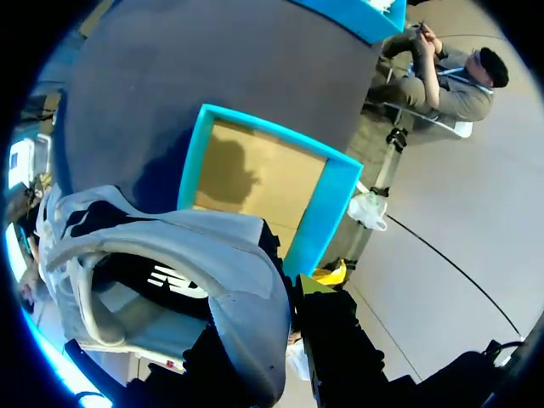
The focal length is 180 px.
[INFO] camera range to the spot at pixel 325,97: 37.3 centimeters
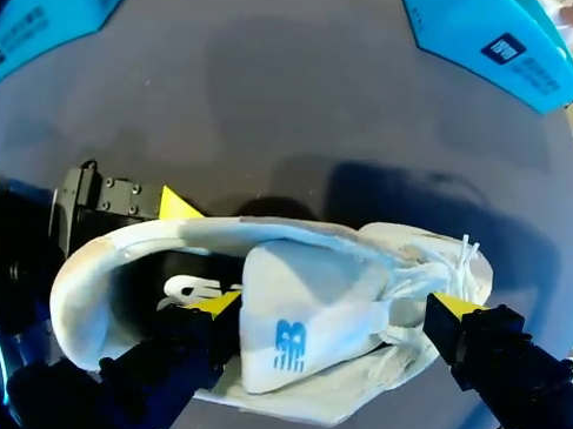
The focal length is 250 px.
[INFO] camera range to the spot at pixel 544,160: 25.8 centimeters
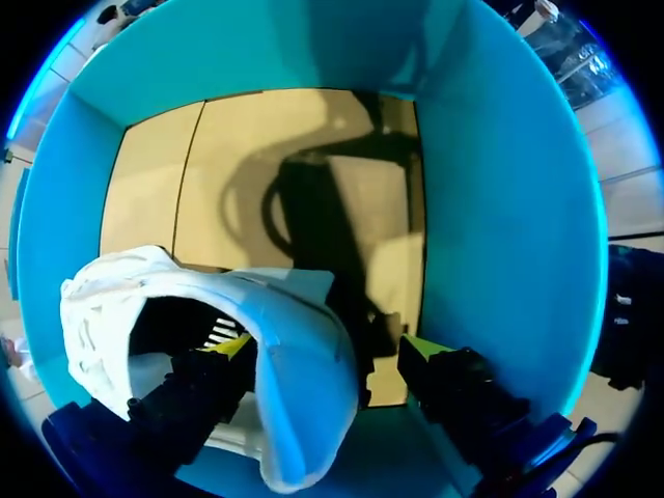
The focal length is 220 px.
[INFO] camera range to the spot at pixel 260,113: 16.2 centimeters
